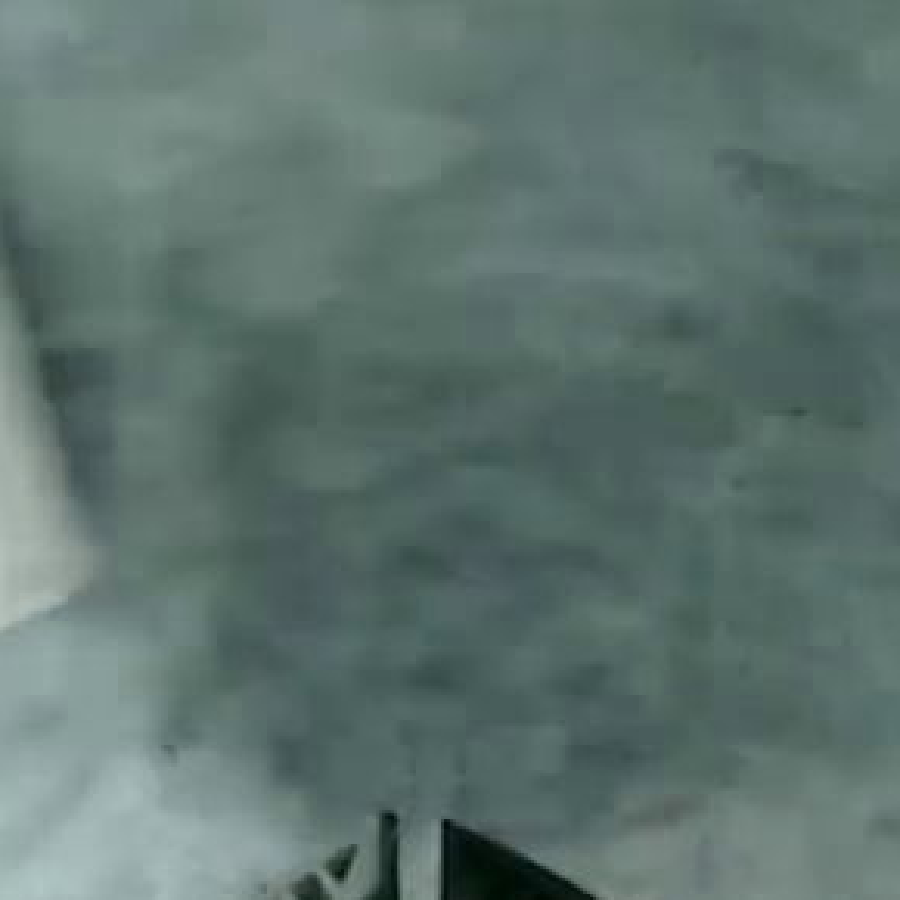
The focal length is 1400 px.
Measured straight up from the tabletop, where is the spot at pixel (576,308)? 0.0 cm
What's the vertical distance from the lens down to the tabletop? 11.4 cm
